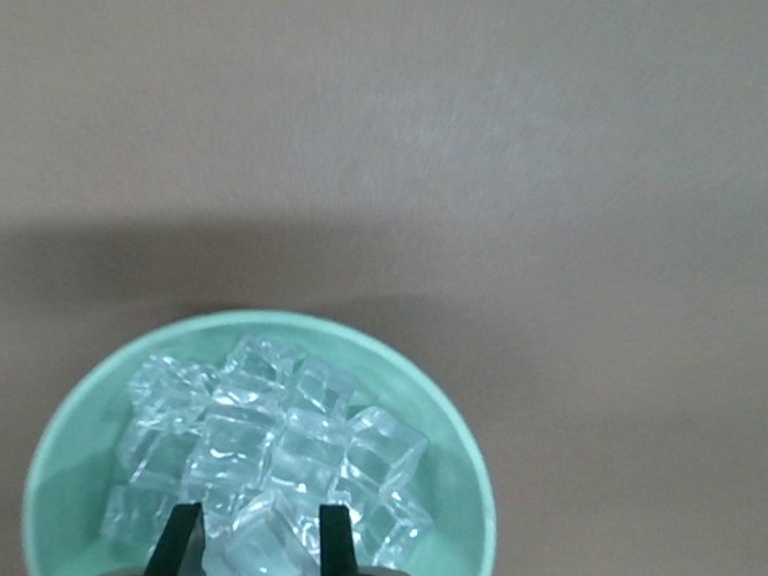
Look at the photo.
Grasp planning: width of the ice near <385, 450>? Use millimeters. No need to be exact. 22
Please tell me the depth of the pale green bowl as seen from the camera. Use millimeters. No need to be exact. 190
